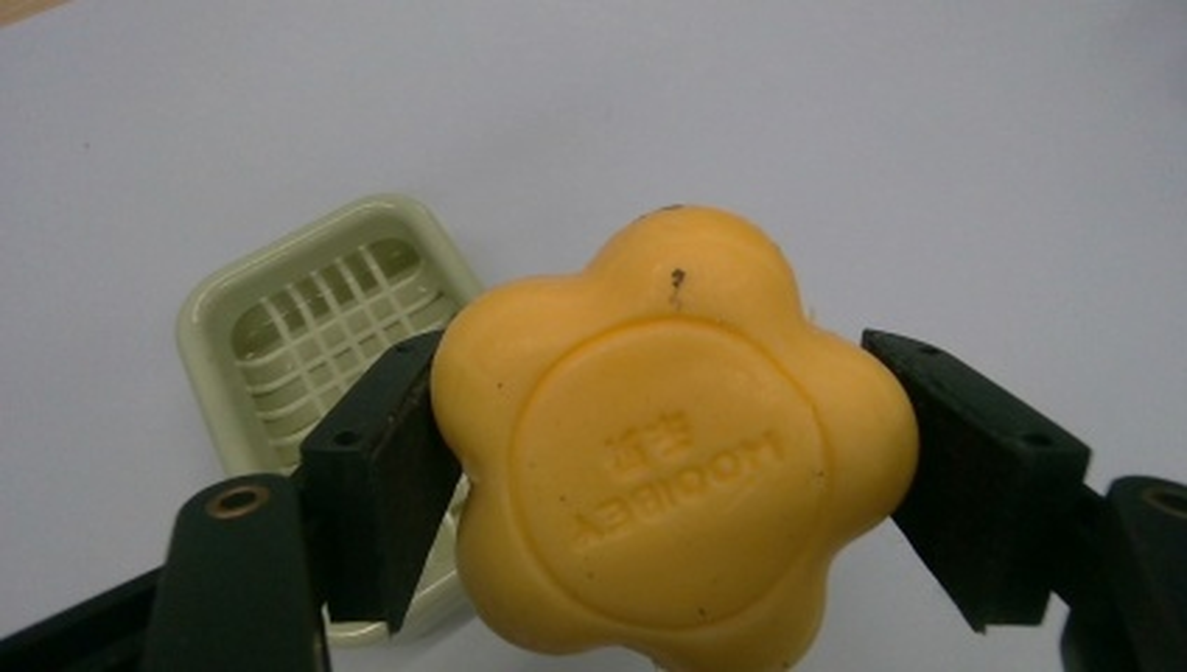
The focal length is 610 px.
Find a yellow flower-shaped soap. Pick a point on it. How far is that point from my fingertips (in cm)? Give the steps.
Where the fingertips would meet: pixel (645, 376), depth ≈ 11.4 cm
Yellow flower-shaped soap: pixel (678, 432), depth ≈ 6.7 cm
Forward = object depth - fingertip depth = 6.7 - 11.4 = -4.7 cm
Right of the fingertips ≈ 0.0 cm
Down from the fingertips ≈ 0.3 cm
Total distance = √(forward² + right² + down²) = √((-4.7)² + 0.0² + 0.3²) = 4.7 cm
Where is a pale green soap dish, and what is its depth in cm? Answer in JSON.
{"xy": [365, 281], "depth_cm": 20.4}
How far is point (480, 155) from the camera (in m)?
0.24
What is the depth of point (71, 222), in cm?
23.1
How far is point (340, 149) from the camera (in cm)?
24.4
